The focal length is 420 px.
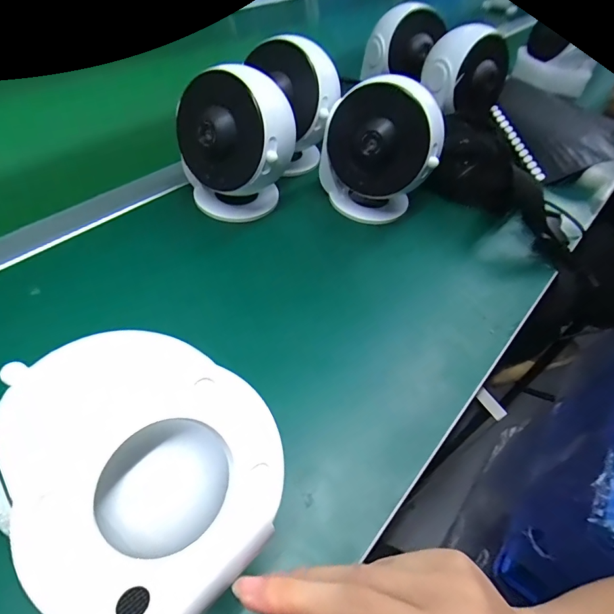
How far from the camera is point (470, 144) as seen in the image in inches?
16.86

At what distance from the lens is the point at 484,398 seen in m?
0.48

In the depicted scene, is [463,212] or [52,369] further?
[463,212]

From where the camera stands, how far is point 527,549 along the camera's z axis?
49.5 centimetres

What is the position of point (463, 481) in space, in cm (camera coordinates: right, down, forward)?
(35.8, 40.0, 95.2)

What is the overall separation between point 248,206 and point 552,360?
794 mm

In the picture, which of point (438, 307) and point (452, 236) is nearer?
point (438, 307)

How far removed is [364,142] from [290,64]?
0.372 feet

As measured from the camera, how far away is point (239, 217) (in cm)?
41.5

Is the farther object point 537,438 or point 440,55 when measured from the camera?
point 537,438

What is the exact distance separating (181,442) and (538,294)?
35.4 centimetres

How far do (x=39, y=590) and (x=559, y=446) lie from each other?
2.492 feet

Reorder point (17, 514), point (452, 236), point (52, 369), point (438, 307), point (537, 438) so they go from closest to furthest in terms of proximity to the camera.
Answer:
point (17, 514)
point (52, 369)
point (438, 307)
point (452, 236)
point (537, 438)

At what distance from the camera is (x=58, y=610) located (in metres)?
0.12

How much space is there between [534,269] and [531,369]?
0.65 meters

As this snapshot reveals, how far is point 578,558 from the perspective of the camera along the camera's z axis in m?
0.42

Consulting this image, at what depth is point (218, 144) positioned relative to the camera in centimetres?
36.3

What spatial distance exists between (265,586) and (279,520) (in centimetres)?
9.1

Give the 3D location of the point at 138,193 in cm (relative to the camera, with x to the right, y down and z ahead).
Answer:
(-18.1, -12.2, 44.7)

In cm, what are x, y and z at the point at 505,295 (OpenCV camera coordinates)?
(18.2, -1.1, 38.1)

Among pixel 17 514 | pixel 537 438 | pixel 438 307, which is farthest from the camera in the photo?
pixel 537 438

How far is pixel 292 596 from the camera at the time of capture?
148 millimetres

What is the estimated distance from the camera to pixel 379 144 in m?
0.37
